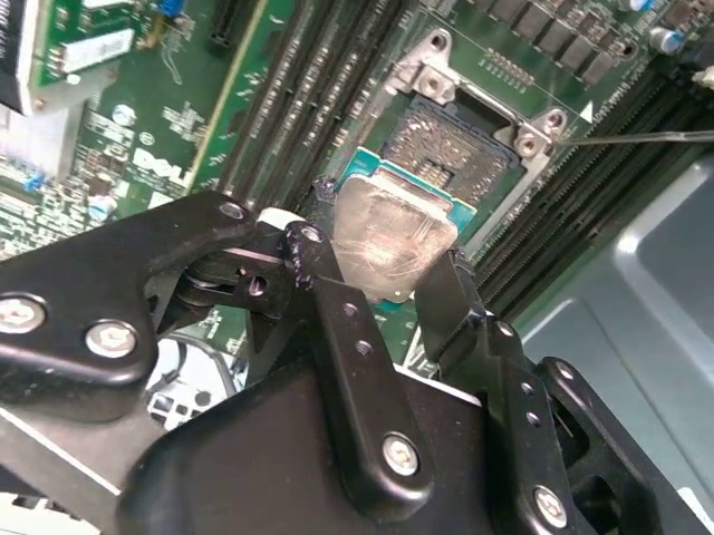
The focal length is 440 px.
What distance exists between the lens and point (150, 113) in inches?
6.83

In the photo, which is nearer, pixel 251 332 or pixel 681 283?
pixel 251 332

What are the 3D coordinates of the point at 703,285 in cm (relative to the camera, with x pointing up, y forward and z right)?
(-0.8, 16.3, 13.0)

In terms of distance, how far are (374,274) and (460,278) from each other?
3.0 cm

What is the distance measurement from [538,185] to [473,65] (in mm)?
59

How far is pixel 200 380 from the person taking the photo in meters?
0.282

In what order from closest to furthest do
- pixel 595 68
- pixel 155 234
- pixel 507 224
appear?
pixel 155 234
pixel 595 68
pixel 507 224

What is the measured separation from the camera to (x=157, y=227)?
86mm

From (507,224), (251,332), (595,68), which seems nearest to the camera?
(251,332)

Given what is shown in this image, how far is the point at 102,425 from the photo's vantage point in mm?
59

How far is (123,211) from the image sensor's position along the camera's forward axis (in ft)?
0.651

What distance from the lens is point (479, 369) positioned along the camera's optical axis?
0.105 metres

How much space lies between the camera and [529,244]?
0.661ft

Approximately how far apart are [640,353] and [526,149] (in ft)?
0.300

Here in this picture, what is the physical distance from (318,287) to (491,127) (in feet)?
0.390

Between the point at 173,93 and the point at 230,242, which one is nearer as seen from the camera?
the point at 230,242

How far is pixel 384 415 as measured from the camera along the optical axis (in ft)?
0.220

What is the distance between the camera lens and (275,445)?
6.2 cm

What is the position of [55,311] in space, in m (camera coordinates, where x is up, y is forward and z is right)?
(-0.006, 0.060, -0.041)

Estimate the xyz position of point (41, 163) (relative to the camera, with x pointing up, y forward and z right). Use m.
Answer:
(0.041, 0.175, -0.125)

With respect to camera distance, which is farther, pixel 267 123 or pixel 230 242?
pixel 267 123

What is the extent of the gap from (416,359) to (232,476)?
204 millimetres

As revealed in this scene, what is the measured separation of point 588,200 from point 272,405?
0.571 ft
